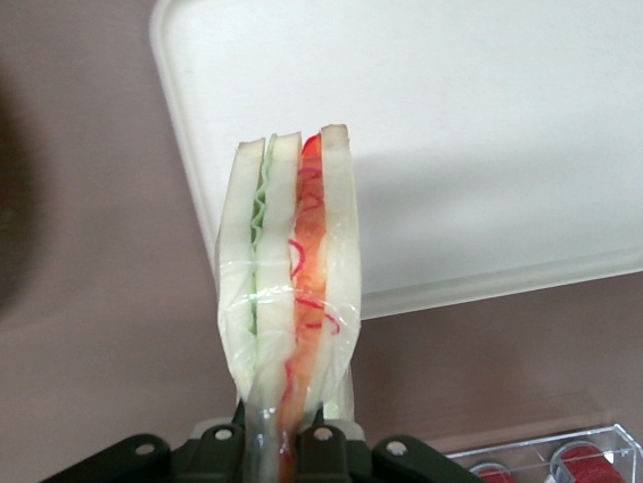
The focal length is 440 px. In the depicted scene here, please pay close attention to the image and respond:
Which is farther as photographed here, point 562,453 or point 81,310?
point 562,453

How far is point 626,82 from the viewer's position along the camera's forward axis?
1.092 ft

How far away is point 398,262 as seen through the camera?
0.368 meters

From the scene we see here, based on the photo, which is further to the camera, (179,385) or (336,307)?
(179,385)

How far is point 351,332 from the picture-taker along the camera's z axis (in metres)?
0.139

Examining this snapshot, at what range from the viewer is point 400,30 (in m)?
0.316

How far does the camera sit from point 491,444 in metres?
0.428

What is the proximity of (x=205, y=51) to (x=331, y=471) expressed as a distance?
0.298 metres

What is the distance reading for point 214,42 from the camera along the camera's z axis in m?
0.313

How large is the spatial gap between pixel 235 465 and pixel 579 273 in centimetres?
36.7

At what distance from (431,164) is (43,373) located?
380 mm

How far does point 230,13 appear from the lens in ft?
1.011

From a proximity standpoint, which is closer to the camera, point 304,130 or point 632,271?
point 304,130

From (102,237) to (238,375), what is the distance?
10.54 inches

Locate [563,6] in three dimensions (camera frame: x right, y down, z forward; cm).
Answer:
(17.1, -16.5, 31.6)

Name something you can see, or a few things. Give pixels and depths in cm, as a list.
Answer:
- tray (499, 149): 34.3 cm
- sandwich (288, 279): 14.4 cm

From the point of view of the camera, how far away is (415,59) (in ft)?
1.057

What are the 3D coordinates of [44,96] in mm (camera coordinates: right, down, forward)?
(-199, -104, 319)
